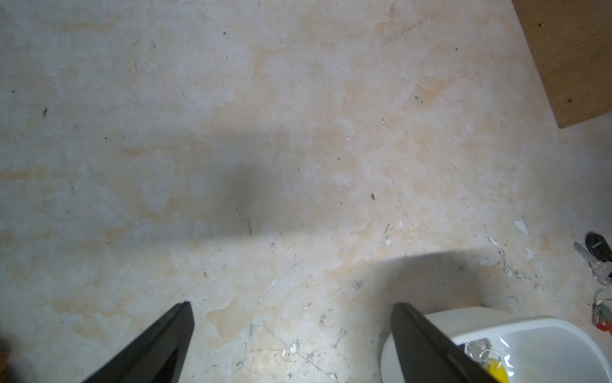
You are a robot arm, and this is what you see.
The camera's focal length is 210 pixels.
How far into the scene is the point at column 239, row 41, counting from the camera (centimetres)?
23.4
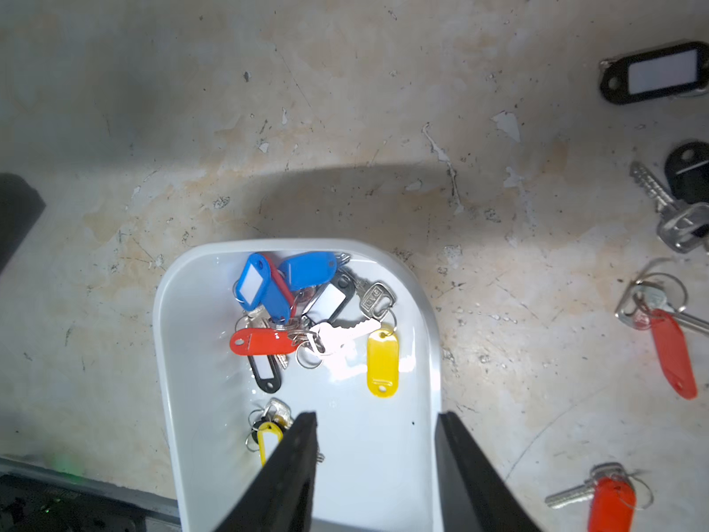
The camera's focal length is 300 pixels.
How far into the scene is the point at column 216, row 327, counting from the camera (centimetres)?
21.8
